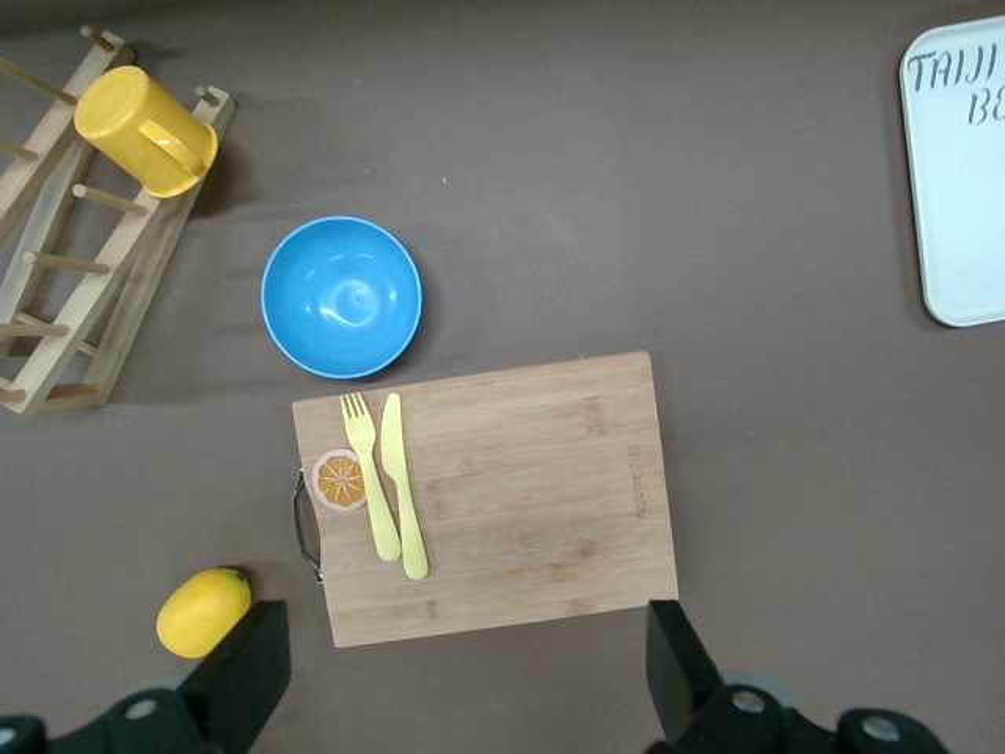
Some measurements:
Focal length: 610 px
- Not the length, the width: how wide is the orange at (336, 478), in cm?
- Something like 4.7 cm.
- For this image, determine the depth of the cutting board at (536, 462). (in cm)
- I'd estimate 56.0 cm.
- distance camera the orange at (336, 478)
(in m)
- Looks like 0.557 m.
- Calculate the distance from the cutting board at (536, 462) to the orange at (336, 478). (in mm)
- Straight line: 183 mm.
